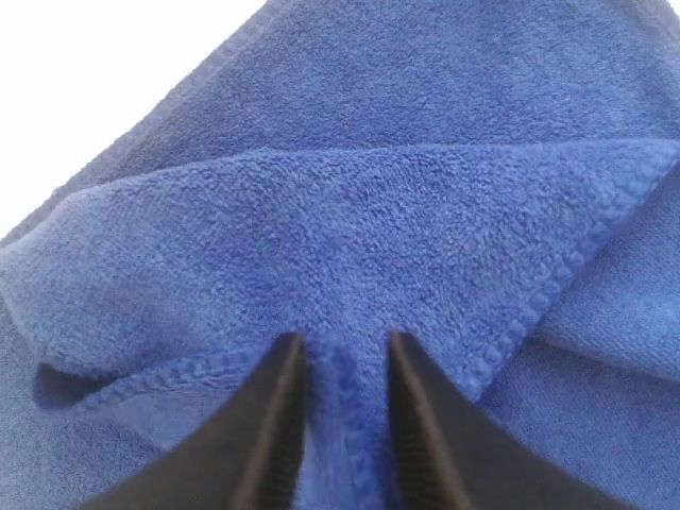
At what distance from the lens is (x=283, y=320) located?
0.432ft

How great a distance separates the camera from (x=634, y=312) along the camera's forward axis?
5.87 inches

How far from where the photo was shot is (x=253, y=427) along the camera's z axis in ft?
0.265

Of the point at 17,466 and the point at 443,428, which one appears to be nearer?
the point at 443,428

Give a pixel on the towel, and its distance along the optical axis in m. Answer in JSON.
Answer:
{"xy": [372, 214], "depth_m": 0.139}

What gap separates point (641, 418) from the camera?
0.505 ft

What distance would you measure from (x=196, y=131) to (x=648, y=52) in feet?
0.471

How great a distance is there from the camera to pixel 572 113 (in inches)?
6.27

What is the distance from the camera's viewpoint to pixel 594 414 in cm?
15.3

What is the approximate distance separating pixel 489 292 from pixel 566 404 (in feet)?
0.158

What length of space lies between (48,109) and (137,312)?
9.2 centimetres

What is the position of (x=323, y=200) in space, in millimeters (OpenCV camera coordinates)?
(-4, -8, 136)

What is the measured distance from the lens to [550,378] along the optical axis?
15.3 cm

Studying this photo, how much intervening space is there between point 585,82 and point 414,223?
0.074 m

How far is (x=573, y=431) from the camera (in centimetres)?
15.1

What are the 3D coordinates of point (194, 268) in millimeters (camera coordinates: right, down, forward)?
(-36, 9, 131)

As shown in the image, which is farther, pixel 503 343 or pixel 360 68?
pixel 360 68

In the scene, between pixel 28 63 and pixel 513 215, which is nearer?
pixel 513 215
